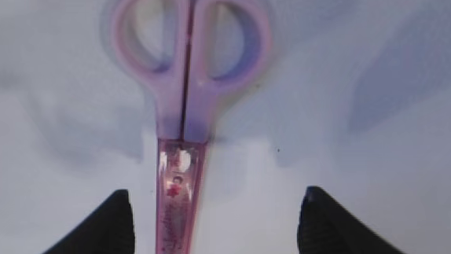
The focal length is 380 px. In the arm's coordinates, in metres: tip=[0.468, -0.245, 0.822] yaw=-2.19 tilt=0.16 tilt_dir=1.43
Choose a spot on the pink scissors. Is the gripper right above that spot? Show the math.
Pink scissors: pixel (184, 112)
Going straight down, the gripper lands at: (224, 145)
Error right in the picture ≈ -0.014 m
Error up in the picture ≈ 0.015 m
Picture right, in the arm's axes = (cos(yaw), sin(yaw)) = (cos(-2.19), sin(-2.19)) = (-0.580, -0.814)
Picture up, in the arm's axes = (-sin(yaw), cos(yaw)) = (0.814, -0.580)
Move = error right × picture right + error up × picture up = -0.014 × (-0.580, -0.814) + 0.015 × (0.814, -0.580) = (0.020, 0.003) m
Target = tip + move = (0.468, -0.245) + (0.020, 0.003) = (0.488, -0.242) m
Length of the move = √(0.020² + 0.003²) = 0.02022 m
Lined up (within 0.02 m)? 0.02022 ≥ 0.02, so no
